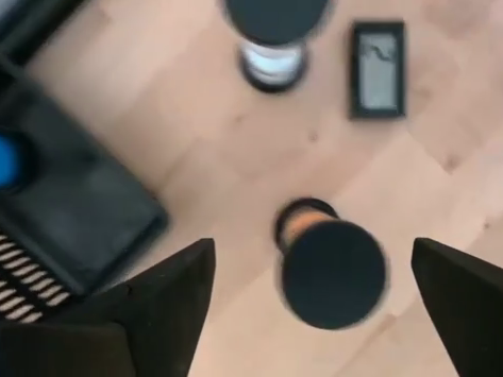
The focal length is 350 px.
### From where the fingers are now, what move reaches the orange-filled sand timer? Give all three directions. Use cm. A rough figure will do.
Roughly 1 cm to the right, 2 cm down and 2 cm forward.

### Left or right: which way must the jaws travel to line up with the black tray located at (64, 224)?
Confirmed: left.

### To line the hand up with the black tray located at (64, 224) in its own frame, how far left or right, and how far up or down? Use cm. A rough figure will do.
Aligning the claw with the black tray located at (64, 224) in the tool frame takes 16 cm to the left and 5 cm down.

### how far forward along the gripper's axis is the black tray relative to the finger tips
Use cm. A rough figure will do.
11 cm along the approach axis.

